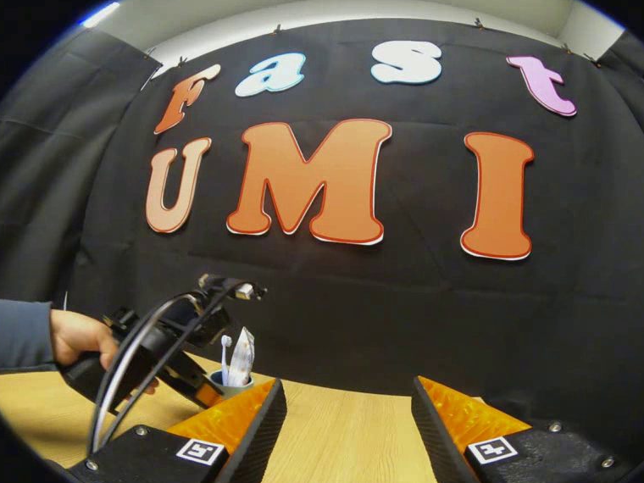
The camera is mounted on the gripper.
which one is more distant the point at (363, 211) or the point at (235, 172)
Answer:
the point at (235, 172)
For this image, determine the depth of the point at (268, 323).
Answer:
~588 millimetres
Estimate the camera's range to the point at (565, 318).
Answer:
~373 millimetres
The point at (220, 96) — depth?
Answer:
~714 millimetres
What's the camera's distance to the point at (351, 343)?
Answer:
~530 millimetres
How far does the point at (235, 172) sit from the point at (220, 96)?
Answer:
~369 millimetres
